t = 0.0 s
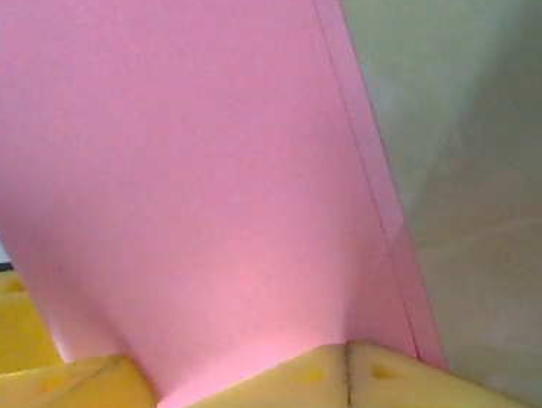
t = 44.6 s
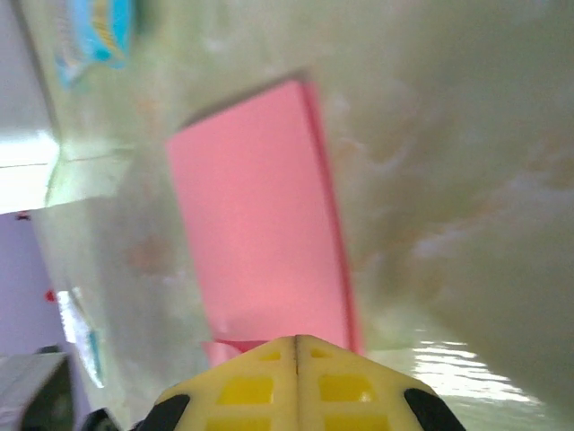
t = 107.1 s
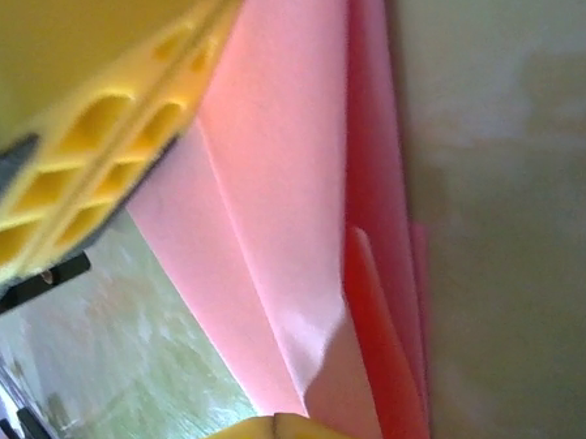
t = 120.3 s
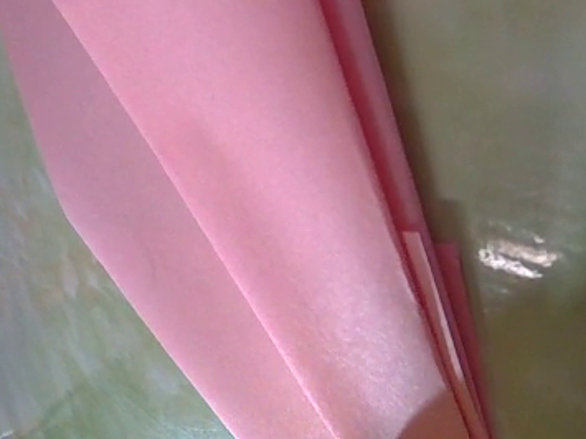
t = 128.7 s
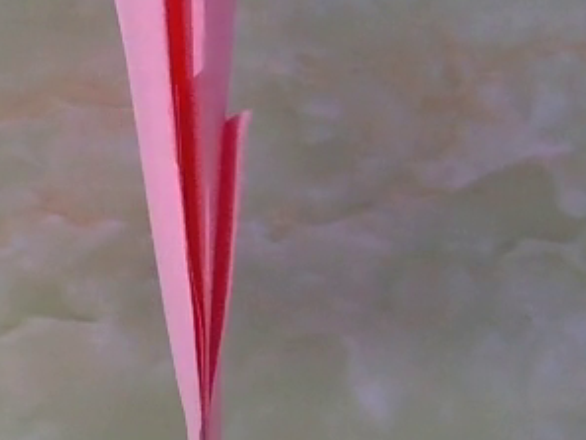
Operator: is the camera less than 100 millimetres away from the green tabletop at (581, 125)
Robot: no
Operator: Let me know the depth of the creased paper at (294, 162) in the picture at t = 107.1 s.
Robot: 77 millimetres
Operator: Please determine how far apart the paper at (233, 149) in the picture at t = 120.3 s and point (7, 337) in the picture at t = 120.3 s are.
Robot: 176 millimetres
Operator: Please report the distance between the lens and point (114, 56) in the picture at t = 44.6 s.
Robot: 165 millimetres
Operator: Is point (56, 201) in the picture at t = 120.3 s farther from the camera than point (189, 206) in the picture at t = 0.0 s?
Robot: yes
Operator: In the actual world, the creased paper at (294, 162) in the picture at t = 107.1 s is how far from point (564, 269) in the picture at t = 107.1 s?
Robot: 38 millimetres
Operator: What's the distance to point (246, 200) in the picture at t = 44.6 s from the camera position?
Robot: 141 millimetres
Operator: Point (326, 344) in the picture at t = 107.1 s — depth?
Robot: 85 millimetres
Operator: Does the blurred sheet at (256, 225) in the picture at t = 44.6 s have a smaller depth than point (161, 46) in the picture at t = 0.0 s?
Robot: no
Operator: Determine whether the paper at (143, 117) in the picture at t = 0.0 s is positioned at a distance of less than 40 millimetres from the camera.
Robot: no
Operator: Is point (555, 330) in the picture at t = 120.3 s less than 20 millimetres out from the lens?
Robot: no
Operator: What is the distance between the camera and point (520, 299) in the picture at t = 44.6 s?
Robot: 76 millimetres
